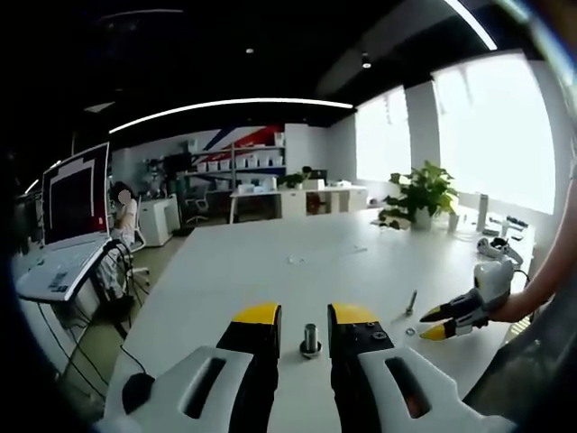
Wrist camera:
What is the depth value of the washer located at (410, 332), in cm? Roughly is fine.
27 cm
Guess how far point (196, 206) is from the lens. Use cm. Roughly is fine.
407 cm
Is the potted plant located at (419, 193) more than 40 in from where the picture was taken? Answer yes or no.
no
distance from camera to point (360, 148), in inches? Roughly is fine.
157 in
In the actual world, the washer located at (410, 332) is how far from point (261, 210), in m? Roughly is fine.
4.56 m
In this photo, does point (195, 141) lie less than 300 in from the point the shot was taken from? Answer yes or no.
yes
